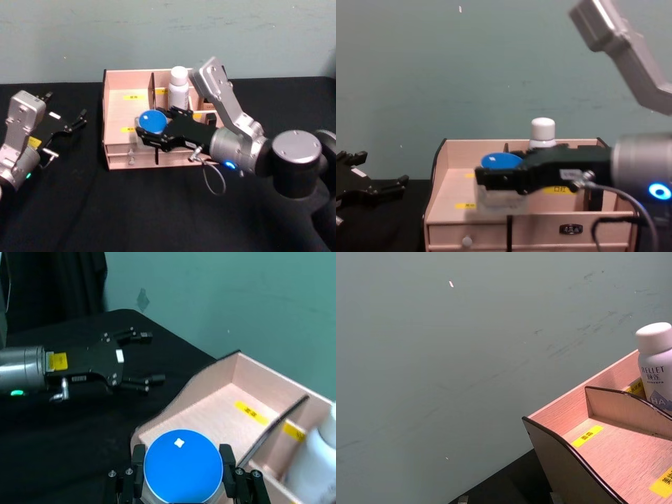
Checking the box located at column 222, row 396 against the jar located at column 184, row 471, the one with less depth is the jar.
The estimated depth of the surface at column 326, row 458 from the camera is 18.6 centimetres.
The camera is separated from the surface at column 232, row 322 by 51.5 centimetres.
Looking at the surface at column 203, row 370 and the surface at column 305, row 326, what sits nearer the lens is the surface at column 203, row 370.
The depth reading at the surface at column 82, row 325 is 70.3 centimetres.
